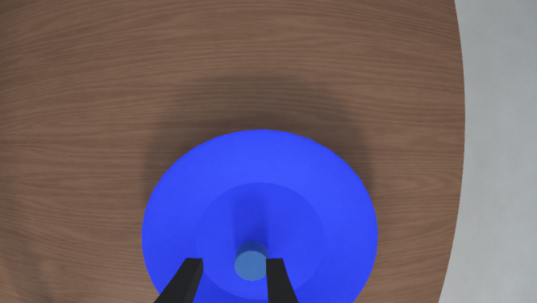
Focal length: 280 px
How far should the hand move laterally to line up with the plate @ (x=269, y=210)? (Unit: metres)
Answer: 0.020 m right
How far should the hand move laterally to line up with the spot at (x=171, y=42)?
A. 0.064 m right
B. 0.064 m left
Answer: B.
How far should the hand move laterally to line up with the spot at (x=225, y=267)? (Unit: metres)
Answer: 0.019 m left
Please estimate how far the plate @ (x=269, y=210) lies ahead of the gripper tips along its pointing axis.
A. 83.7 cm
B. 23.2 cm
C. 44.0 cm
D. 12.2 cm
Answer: D.
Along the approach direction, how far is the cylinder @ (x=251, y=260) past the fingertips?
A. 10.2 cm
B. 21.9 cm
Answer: A.
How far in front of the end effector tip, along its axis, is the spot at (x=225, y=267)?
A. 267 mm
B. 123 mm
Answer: B.
